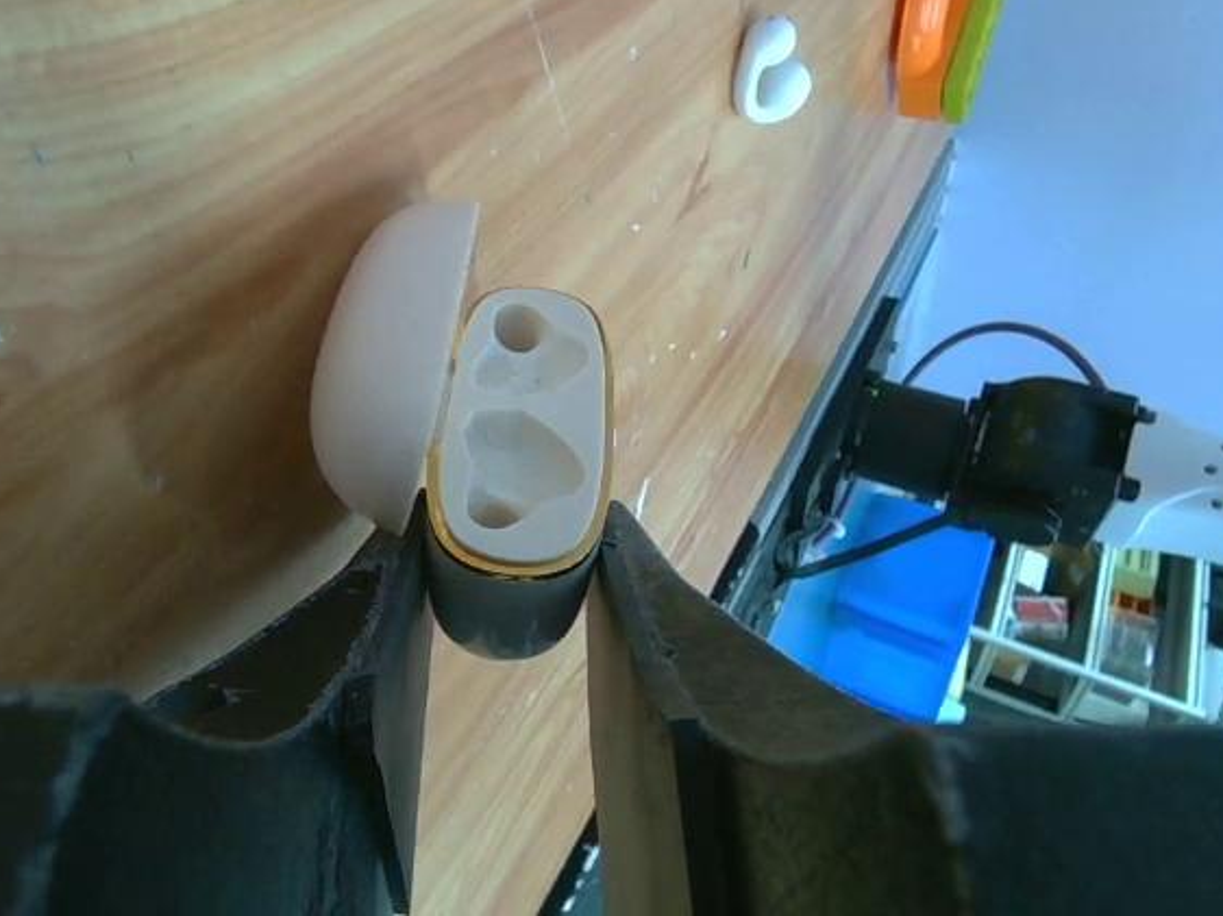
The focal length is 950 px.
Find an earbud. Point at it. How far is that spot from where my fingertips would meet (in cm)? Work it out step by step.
Where the fingertips would meet: at (512, 513), depth ≈ 14.9 cm
Earbud: at (771, 77), depth ≈ 24.9 cm
Forward = object depth - fingertip depth = 24.9 - 14.9 = 10.0 cm
Right of the fingertips ≈ 6.8 cm
Down from the fingertips ≈ -10.4 cm
Total distance = sqrt(forward^2 + right^2 + down^2) = sqrt(10.0^2 + 6.8^2 + (-10.4)^2) = 15.9 cm
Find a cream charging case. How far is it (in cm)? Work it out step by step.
Location: (462, 405)
Opposite edges: (461, 205), (461, 642)
Size in the image = 642 - 205 = 437 px
Physical size ≈ 5.7 cm
Distance from the camera = focal length * physical size / size in the image = 950 * 5.7 / 437 = 12.4 cm
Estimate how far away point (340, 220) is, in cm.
12.6
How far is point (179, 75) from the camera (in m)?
0.10
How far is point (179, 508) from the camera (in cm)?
11.5
